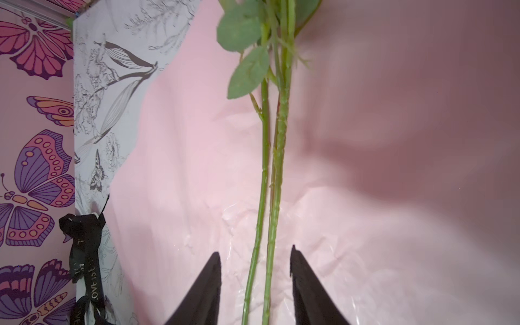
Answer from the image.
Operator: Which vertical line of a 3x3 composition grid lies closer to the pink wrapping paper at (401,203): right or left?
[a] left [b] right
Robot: [b]
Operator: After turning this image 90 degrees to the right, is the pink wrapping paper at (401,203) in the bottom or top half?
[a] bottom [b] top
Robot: [a]
